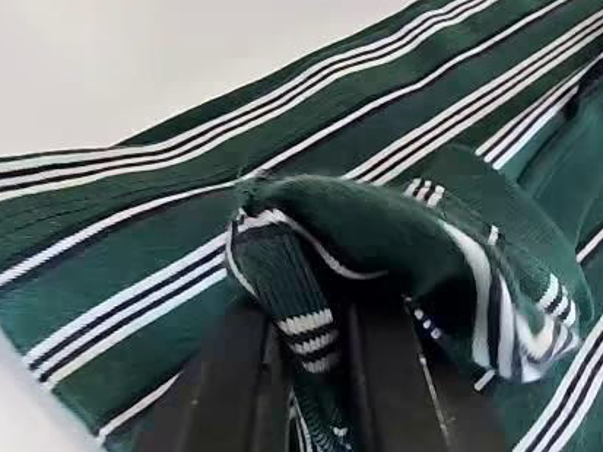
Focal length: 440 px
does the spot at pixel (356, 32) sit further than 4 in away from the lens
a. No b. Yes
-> b.
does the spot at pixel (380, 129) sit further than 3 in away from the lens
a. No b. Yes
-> b.
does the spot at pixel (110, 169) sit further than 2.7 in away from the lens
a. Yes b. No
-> a.
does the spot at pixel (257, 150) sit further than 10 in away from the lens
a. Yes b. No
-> b.
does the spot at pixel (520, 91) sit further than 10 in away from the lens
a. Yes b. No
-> b.
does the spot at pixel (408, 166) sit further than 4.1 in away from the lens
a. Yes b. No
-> a.
